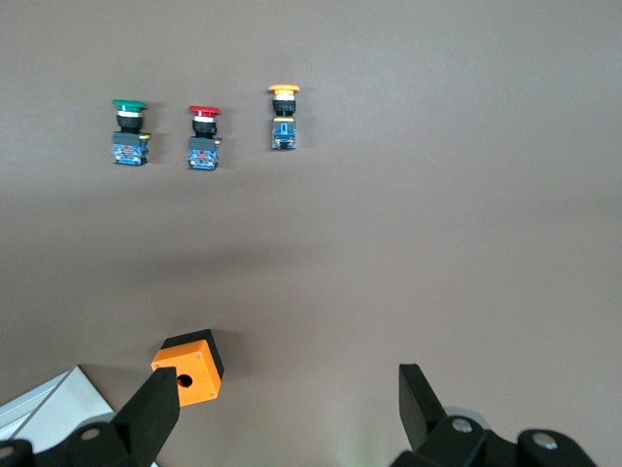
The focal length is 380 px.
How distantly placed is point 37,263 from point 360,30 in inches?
21.21

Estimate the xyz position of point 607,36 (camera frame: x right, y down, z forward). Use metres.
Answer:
(0.386, -0.260, 0.490)

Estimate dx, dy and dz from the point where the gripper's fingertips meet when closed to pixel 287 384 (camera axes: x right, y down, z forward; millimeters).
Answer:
(-31, 180, 436)

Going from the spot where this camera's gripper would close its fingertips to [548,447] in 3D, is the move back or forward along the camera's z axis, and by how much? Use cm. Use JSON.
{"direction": "back", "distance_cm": 7.2}

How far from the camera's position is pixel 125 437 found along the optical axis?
0.112 metres

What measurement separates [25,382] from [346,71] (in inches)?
25.80

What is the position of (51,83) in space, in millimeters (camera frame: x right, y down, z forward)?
(-328, -190, 465)

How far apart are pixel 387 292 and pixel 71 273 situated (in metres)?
0.458

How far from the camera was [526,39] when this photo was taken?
1.589ft

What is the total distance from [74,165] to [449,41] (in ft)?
1.693

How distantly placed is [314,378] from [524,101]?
1.668 feet

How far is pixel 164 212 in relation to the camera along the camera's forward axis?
0.516 metres

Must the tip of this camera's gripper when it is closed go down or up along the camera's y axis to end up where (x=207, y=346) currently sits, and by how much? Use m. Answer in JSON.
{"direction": "down", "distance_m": 0.100}

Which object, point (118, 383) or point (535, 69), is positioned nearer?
point (535, 69)

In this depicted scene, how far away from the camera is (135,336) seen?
562 millimetres

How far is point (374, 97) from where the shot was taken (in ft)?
1.617

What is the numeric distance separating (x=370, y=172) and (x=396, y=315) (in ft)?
0.734

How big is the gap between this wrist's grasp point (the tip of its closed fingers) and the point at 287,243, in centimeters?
37.8

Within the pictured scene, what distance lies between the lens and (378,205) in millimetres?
532

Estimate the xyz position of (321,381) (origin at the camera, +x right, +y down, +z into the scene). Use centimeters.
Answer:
(1.3, 23.6, 60.3)

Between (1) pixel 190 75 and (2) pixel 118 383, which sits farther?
(2) pixel 118 383

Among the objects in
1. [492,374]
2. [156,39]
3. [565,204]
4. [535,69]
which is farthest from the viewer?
[492,374]

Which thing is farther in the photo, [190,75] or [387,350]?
[387,350]

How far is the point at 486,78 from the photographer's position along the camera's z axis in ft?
1.623

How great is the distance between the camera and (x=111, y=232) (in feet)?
1.702

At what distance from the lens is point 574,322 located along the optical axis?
1.974ft

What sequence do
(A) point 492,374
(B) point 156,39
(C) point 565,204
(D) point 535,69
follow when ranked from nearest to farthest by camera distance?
(B) point 156,39 → (D) point 535,69 → (C) point 565,204 → (A) point 492,374
